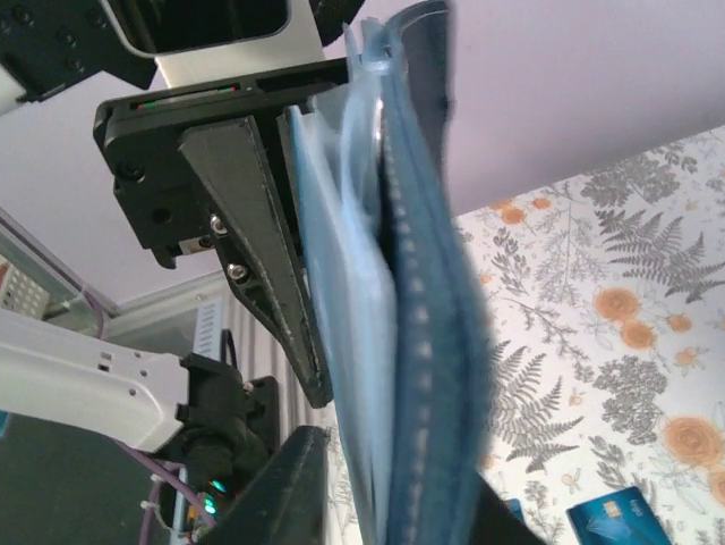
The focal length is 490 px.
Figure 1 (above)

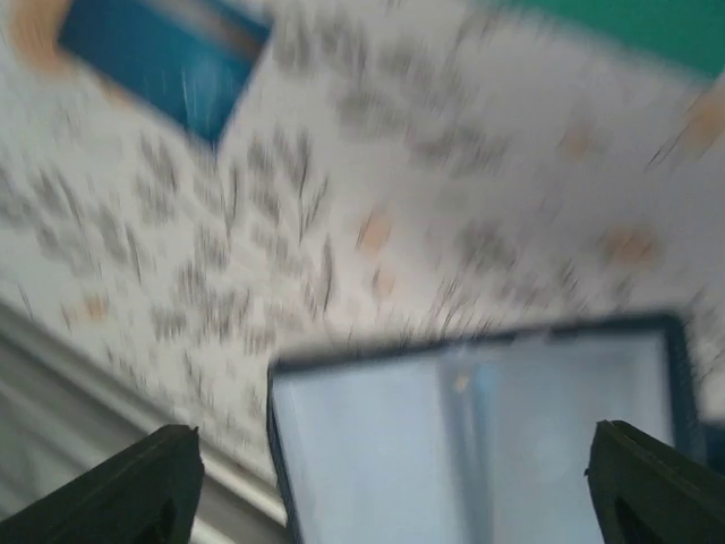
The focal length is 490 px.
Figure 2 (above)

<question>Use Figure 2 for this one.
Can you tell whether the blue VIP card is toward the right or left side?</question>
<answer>left</answer>
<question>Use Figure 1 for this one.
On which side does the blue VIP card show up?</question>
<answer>right</answer>
